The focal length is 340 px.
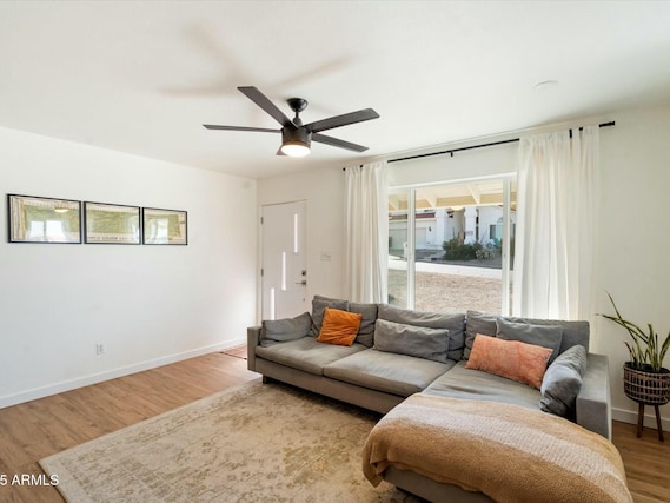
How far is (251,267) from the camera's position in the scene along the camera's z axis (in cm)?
548

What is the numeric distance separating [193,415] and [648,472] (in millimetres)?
3333

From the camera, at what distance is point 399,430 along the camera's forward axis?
1.78 metres

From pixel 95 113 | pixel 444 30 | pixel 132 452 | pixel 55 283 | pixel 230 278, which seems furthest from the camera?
pixel 230 278

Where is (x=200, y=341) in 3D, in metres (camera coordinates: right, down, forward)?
(-1.85, 1.24, 4.75)

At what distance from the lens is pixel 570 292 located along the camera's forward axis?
2.84 meters

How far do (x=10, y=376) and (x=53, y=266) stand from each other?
3.45 feet

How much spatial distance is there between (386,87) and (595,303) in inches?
98.4

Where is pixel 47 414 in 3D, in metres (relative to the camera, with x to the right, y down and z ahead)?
(-2.50, 1.42, 3.06)

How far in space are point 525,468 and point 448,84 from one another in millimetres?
2278

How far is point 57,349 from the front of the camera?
3541 millimetres

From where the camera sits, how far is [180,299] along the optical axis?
4553 millimetres

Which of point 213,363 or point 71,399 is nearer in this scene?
point 71,399

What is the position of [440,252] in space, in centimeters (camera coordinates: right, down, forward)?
(123, 1, 380)

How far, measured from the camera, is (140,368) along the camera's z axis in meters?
4.11

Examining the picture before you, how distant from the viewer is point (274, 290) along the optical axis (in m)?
5.30

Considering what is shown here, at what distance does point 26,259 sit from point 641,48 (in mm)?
5101

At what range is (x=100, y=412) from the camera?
3.06 metres

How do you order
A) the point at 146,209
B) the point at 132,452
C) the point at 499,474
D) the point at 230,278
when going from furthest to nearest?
the point at 230,278 → the point at 146,209 → the point at 132,452 → the point at 499,474

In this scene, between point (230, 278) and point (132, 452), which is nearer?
point (132, 452)

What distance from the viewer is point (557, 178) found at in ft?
9.55

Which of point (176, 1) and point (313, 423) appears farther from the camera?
point (313, 423)

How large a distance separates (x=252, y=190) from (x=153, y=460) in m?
3.93
